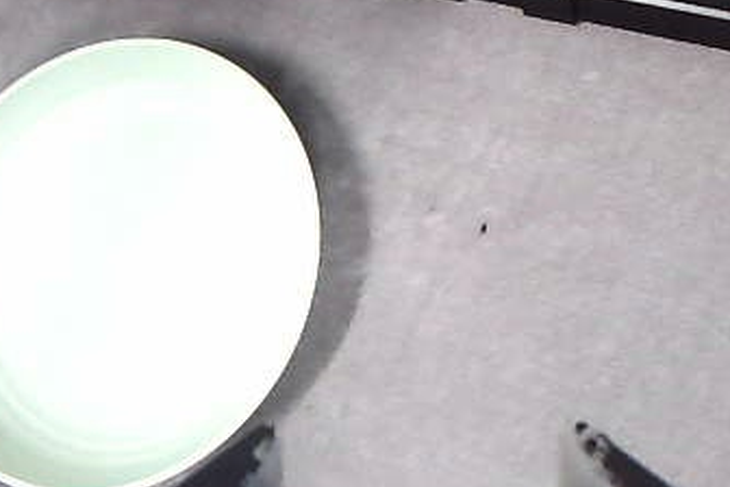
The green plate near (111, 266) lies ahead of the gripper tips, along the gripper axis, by 30 cm.
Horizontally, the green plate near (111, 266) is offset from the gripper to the left.
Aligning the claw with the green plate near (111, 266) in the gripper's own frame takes 15 cm left and 9 cm down.
